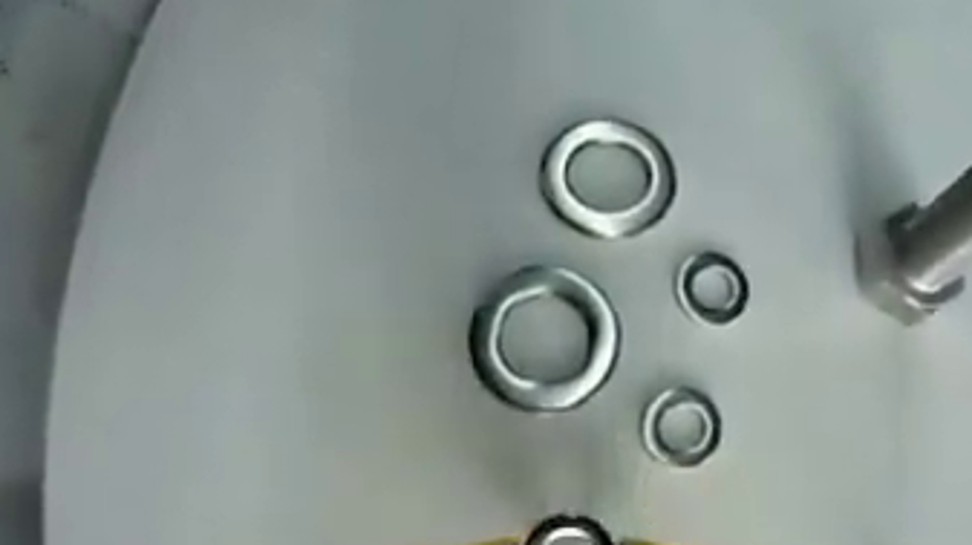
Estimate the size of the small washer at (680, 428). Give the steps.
True span ≈ 1.8 cm
Opposite edges: (680, 387), (680, 465)
Apparent span = 465 − 387 = 78 px
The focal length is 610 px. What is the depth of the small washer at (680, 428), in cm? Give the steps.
Distance from the camera = focal length × true span / apparent span = 610 × 1.8 / 78 = 14.1 cm
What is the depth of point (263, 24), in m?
0.186
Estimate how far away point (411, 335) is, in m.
0.146
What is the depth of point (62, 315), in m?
0.148
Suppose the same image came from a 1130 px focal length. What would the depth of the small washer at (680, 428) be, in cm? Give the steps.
Distance from the camera = focal length × true span / apparent span = 1130 × 1.8 / 78 = 26.1 cm
